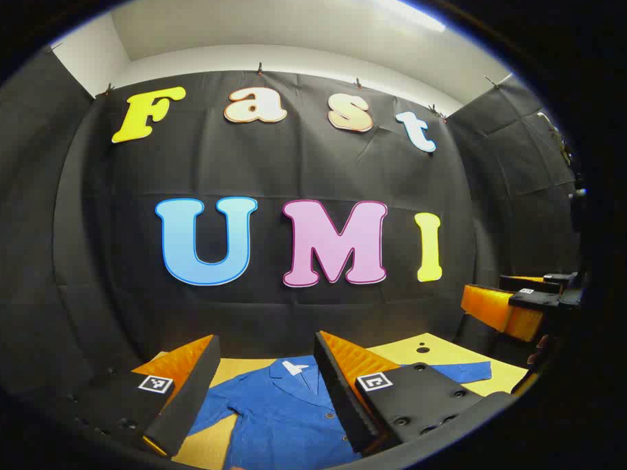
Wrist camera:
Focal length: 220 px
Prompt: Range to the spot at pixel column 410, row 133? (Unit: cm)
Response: About 85.5 cm.

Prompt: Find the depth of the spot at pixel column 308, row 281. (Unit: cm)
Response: About 68.4 cm.

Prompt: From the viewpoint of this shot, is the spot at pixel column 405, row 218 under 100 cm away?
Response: Yes.

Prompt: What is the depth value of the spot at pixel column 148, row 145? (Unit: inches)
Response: About 22.8 in.

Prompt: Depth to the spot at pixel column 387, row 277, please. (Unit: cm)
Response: About 75.3 cm.

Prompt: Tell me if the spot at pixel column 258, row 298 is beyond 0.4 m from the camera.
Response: Yes.

